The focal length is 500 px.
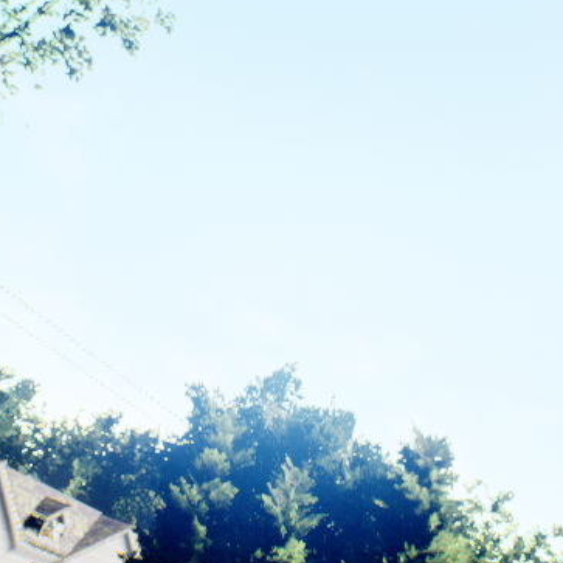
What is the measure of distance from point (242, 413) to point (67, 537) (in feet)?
107

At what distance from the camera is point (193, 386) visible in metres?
25.0

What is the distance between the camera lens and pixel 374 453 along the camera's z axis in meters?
23.1

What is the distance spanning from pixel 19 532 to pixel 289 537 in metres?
35.6

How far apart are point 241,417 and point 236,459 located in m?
4.90

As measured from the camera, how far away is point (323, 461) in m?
22.1

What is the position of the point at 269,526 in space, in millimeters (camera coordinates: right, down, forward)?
(-403, 7915, 16411)

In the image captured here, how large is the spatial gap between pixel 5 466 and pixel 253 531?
3283cm

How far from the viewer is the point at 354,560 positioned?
13.9m

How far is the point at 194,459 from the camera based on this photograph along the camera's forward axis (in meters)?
19.6

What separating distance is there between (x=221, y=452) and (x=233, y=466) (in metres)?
0.81

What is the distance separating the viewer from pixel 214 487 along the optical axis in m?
19.1

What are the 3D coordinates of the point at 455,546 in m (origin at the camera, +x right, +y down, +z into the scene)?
(4.91, 7.48, 14.32)

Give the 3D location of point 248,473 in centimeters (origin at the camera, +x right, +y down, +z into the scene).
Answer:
(-140, 822, 2163)

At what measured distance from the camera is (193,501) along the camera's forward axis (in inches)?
716

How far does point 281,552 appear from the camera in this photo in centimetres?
1498

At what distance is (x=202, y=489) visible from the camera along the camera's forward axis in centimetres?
1919
